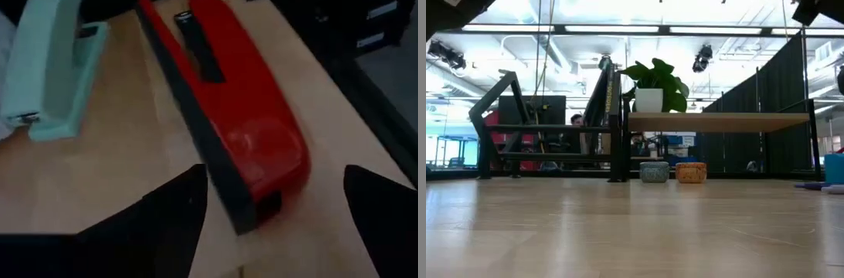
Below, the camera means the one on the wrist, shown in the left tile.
<question>How should the jaws travel relative to themselves to get to the mint stapler at [50, 60]? No need to be exact. Answer in a sentence.</question>
<answer>Head 15 centimeters left, 4 centimeters up and 9 centimeters forward.</answer>
<question>how far to the red stapler at [224, 102] from gripper tips in each direction
No need to be exact. Tell me briefly.</question>
<answer>2 centimeters left, 2 centimeters up and 5 centimeters forward, gripper frame.</answer>
